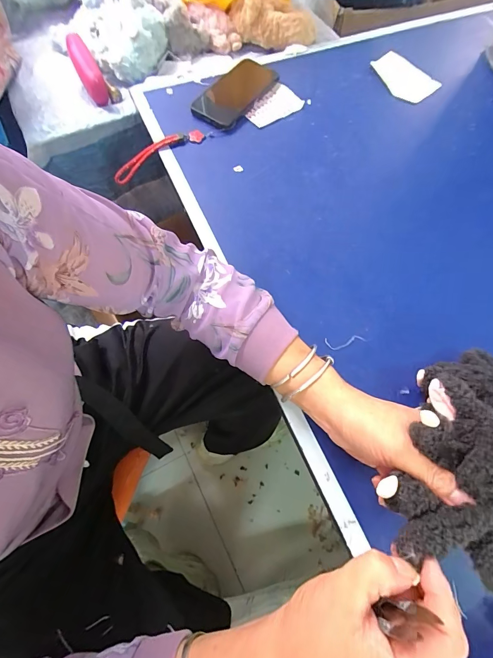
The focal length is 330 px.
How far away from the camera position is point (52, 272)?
0.840 ft

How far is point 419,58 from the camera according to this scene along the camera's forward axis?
2.078 feet

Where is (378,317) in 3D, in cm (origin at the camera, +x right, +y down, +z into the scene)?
(16.8, -1.4, 41.8)

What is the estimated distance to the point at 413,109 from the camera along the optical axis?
0.58 m

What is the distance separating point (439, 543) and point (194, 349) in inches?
14.57

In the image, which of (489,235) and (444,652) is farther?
(489,235)

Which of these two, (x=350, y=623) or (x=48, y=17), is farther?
(x=48, y=17)

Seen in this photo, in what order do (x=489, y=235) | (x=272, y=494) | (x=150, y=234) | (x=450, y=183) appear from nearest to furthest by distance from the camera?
(x=150, y=234)
(x=489, y=235)
(x=450, y=183)
(x=272, y=494)

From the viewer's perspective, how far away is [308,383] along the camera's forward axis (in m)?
0.31

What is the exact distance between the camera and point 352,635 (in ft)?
0.66

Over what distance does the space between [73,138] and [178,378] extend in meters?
0.45

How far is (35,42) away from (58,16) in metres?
0.09

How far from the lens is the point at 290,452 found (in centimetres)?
85.4

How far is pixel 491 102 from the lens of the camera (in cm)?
59.2

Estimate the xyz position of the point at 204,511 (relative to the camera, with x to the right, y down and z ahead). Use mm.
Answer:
(-101, 445, 804)

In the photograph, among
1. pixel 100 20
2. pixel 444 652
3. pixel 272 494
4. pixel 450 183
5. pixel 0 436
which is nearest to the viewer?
pixel 444 652

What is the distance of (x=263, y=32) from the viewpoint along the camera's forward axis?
0.60 m

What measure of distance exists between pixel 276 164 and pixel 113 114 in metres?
0.30

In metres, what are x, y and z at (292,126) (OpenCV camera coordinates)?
(0.076, -0.337, 0.548)

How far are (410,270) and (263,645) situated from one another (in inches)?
16.79

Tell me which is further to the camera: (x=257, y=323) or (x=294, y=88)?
(x=294, y=88)

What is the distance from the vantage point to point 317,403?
0.31 metres

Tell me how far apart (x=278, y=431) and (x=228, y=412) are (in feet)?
1.01
